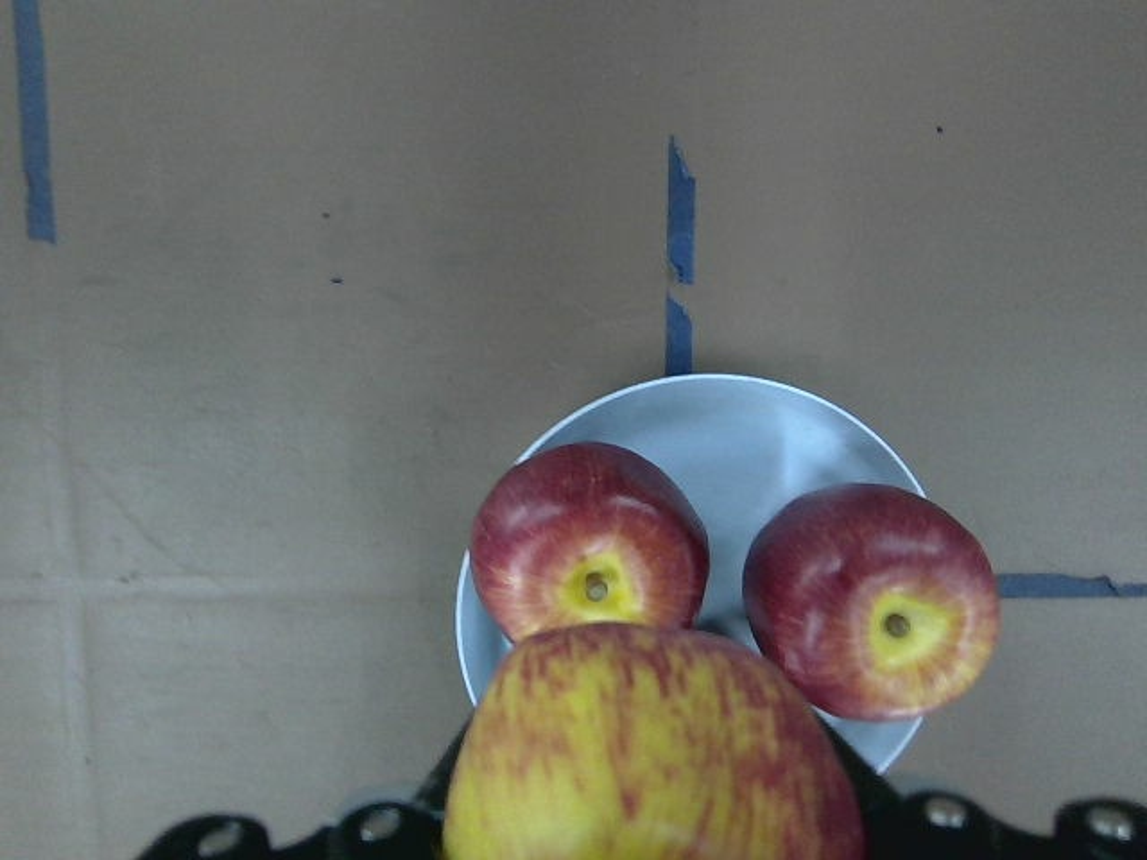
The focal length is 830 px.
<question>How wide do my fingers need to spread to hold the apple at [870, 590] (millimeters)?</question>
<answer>78 millimeters.</answer>
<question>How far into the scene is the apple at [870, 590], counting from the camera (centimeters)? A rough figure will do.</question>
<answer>25 centimeters.</answer>
